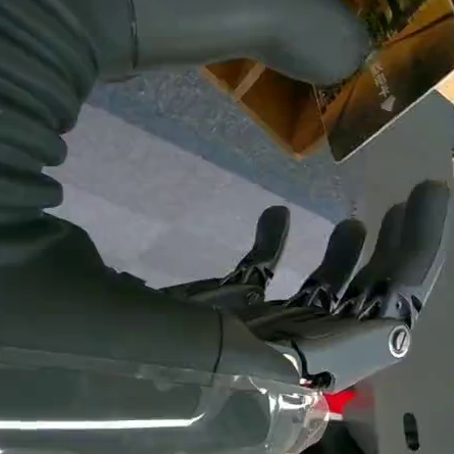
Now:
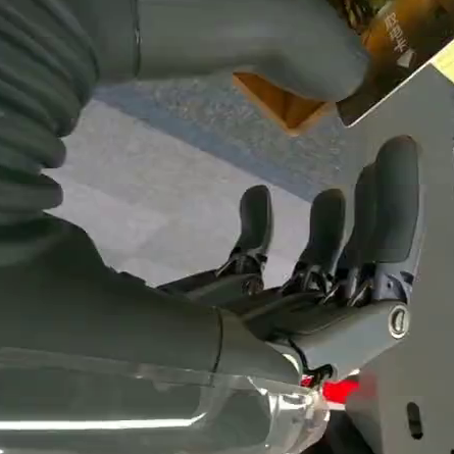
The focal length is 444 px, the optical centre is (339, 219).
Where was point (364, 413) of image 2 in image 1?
[361, 424]
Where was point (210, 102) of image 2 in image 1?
[212, 112]
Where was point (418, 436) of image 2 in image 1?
[415, 447]
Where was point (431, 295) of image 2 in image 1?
[428, 306]
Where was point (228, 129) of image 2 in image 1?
[229, 138]
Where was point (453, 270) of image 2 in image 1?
[451, 281]
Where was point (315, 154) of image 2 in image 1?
[316, 164]
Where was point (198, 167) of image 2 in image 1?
[199, 176]
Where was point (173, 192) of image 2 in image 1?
[174, 200]
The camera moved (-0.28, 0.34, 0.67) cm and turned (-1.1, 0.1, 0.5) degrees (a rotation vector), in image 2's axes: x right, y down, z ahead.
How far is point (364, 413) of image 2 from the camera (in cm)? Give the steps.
In image 1: (361, 424)
Lens distortion: small
Without the rotation = (361, 424) rotated by (1.1, -0.1, -0.5) degrees = (362, 414)
Parallax in x = 362 - 364 = -2 px, too small to triangulate
Estimated depth ~ 63.9 cm
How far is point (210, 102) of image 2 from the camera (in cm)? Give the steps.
In image 1: (212, 112)
Lens distortion: small
Without the rotation = (212, 112) rotated by (1.1, -0.1, -0.5) degrees = (210, 104)
Parallax in y = 104 - 102 = 2 px, too small to triangulate
Estimated depth ~ 132.3 cm
